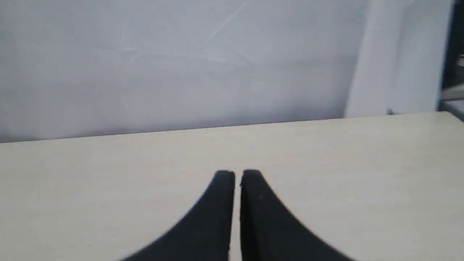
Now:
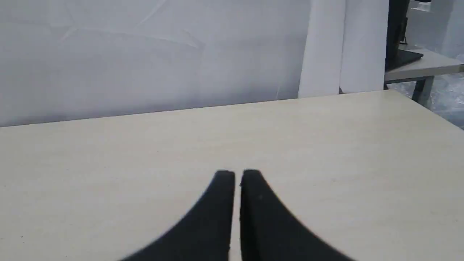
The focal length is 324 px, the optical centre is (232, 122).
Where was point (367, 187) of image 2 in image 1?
[411, 222]
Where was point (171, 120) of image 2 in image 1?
[221, 137]
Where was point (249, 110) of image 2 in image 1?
[295, 129]
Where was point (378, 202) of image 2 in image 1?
[421, 238]
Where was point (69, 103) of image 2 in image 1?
[131, 117]
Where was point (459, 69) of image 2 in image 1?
out of view
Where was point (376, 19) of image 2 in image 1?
[431, 41]
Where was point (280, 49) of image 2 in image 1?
[329, 70]
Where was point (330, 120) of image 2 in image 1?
[377, 145]
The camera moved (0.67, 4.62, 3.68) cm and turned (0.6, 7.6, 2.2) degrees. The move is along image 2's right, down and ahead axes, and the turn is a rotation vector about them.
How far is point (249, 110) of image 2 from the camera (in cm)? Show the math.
Match in image 1: (295, 129)
Lens distortion: small
With the camera's turn undone = (295, 129) rotated by (-0.6, -7.6, -2.2) degrees = (252, 131)
Parallax in y = 131 - 110 = 21 px
Pixels from centre = 131 - 122 = 9 px
Depth = (focal length * move down - pixels from centre * move ahead) / parallax = (324 * 4.62 - 9 * 3.68) / 21 = (1496.88 - 33.12) / 21 = 1463.76 / 21 = 69.7 cm
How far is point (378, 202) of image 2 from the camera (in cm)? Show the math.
Match in image 1: (421, 238)
Lens distortion: small
With the camera's turn undone = (421, 238) rotated by (-0.6, -7.6, -2.2) degrees = (372, 228)
Parallax in y = 228 - 202 = 26 px
Pixels from centre = 228 - 122 = 106 px
Depth = (focal length * move down - pixels from centre * move ahead) / parallax = (324 * 4.62 - 106 * 3.68) / 26 = (1496.88 - 390.08) / 26 = 1106.8 / 26 = 42.6 cm
